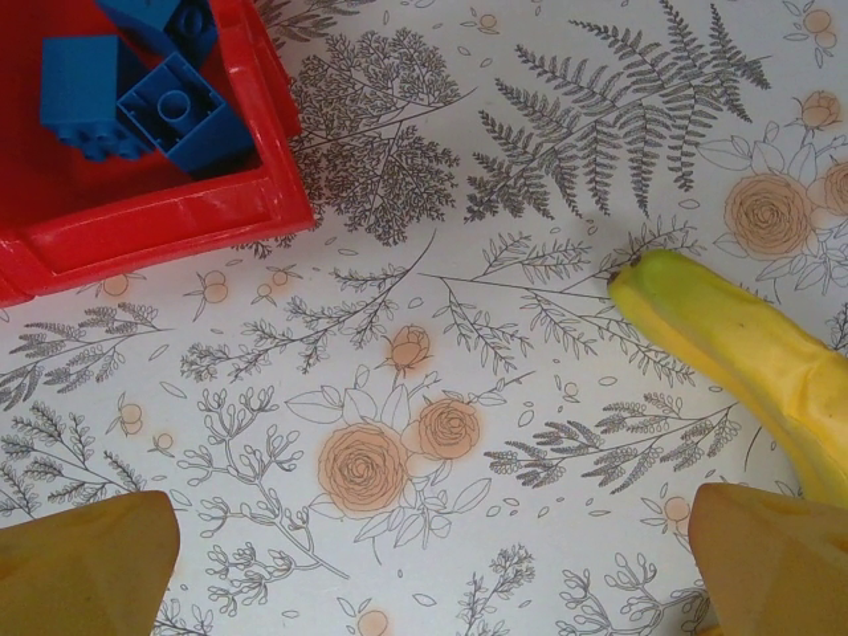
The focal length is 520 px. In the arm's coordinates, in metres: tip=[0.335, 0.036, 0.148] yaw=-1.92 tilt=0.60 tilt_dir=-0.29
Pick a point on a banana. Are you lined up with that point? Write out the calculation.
Banana: pixel (722, 330)
Going straight down, the gripper lands at: (444, 447)
Gap right in the image ~ 0.096 m
Gap up in the image ~ 0.041 m
Image right, in the arm's axes = (cos(yaw), sin(yaw)) = (cos(-1.92), sin(-1.92)) = (-0.342, -0.940)
Image up, in the arm's axes = (-sin(yaw), cos(yaw)) = (0.940, -0.342)
Move = gap right * image right + gap up * image up = 0.096 * (-0.342, -0.940) + 0.041 * (0.940, -0.342) = (0.006, -0.104) m
Target = tip + move = (0.335, 0.036) + (0.006, -0.104) = (0.341, -0.068) m
Distance to move = sqrt(0.006**2 + (-0.104)**2) = 0.104 m
Lined up (within 0.02 m)? 0.104 >= 0.02, so no
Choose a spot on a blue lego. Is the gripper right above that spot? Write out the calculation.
Blue lego: pixel (86, 72)
Going straight down, the gripper lands at: (444, 447)
Gap right in the image ~ -0.144 m
Gap up in the image ~ 0.157 m
Image right, in the arm's axes = (cos(yaw), sin(yaw)) = (cos(-1.92), sin(-1.92)) = (-0.342, -0.940)
Image up, in the arm's axes = (-sin(yaw), cos(yaw)) = (0.940, -0.342)
Move = gap right * image right + gap up * image up = -0.144 * (-0.342, -0.940) + 0.157 * (0.940, -0.342) = (0.197, 0.082) m
Target = tip + move = (0.335, 0.036) + (0.197, 0.082) = (0.532, 0.118) m
Distance to move = sqrt(0.197**2 + 0.082**2) = 0.213 m
Lined up (within 0.02 m)? 0.213 >= 0.02, so no
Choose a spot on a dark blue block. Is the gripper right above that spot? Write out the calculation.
Dark blue block: pixel (163, 25)
Going straight down, the gripper lands at: (444, 447)
Gap right in the image ~ -0.113 m
Gap up in the image ~ 0.177 m
Image right, in the arm's axes = (cos(yaw), sin(yaw)) = (cos(-1.92), sin(-1.92)) = (-0.342, -0.940)
Image up, in the arm's axes = (-sin(yaw), cos(yaw)) = (0.940, -0.342)
Move = gap right * image right + gap up * image up = -0.113 * (-0.342, -0.940) + 0.177 * (0.940, -0.342) = (0.205, 0.046) m
Target = tip + move = (0.335, 0.036) + (0.205, 0.046) = (0.540, 0.082) m
Distance to move = sqrt(0.205**2 + 0.046**2) = 0.210 m
Lined up (within 0.02 m)? 0.210 >= 0.02, so no
